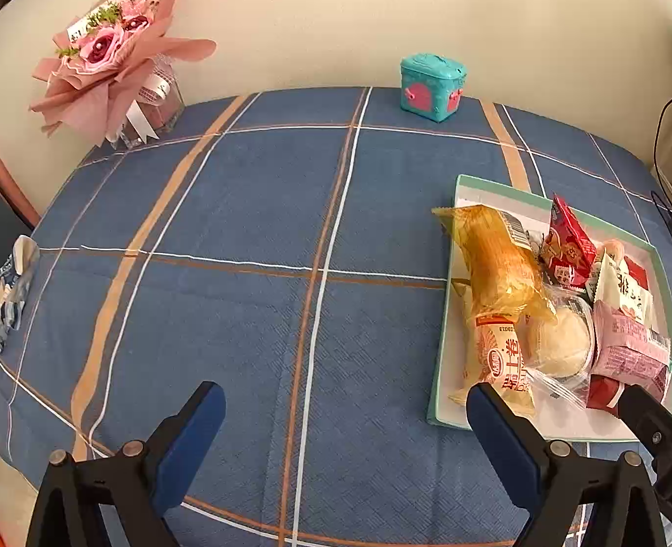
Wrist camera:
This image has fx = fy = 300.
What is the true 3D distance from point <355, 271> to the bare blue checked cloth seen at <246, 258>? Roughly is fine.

roughly 97mm

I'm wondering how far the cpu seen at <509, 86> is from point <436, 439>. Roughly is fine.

not in the image

